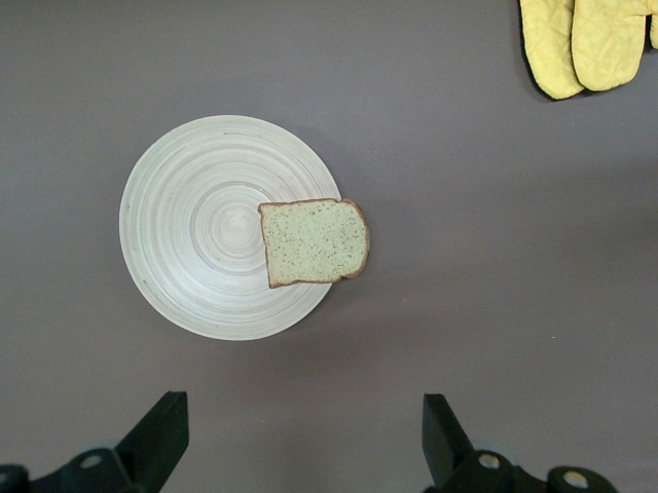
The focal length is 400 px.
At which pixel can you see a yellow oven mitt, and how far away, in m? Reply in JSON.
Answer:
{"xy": [582, 42], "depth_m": 0.512}

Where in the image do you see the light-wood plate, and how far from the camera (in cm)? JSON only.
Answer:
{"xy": [195, 236], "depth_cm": 55.5}

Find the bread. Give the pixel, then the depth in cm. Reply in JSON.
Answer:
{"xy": [314, 240], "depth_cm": 52.0}

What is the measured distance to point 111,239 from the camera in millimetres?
562

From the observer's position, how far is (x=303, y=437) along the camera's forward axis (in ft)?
2.007

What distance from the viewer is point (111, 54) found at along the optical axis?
523mm

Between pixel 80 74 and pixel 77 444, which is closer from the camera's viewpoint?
pixel 80 74

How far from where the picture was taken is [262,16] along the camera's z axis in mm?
522

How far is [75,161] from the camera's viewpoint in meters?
0.542

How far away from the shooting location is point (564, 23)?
51.8 cm

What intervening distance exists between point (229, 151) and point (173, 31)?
0.174 meters

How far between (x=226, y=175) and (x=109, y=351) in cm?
31.6

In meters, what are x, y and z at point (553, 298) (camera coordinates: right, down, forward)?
(0.329, 0.070, 0.587)

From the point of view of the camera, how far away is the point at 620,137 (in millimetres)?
555

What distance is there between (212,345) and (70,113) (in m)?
0.374

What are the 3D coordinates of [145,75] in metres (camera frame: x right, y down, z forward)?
(-0.250, -0.235, 0.528)

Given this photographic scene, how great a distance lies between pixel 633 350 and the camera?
605 millimetres

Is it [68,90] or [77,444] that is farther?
[77,444]

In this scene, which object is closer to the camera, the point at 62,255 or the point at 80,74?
the point at 80,74

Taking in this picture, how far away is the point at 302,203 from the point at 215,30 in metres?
0.258
